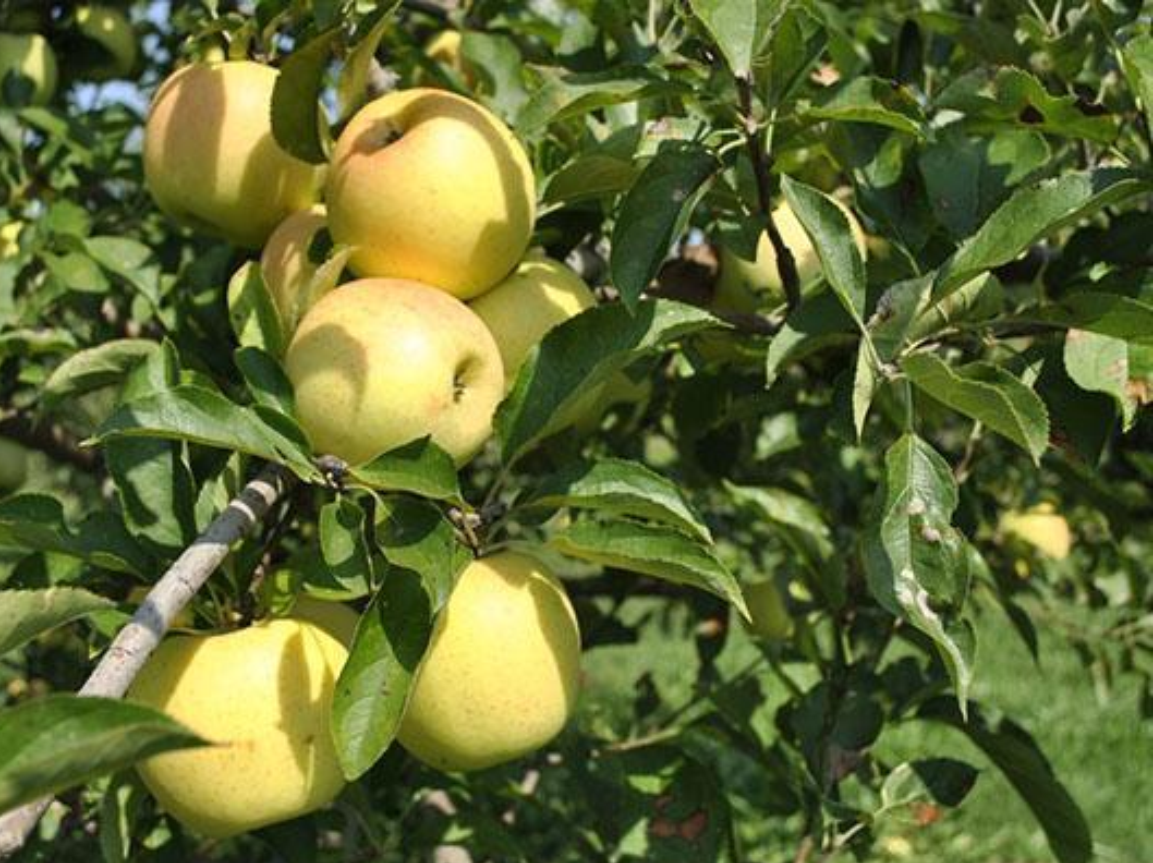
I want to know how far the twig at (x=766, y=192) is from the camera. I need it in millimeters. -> 780
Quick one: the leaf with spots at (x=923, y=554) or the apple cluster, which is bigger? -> apple cluster
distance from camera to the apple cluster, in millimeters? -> 743
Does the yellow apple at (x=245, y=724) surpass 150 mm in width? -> no
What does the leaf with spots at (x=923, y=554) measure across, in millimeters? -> 32
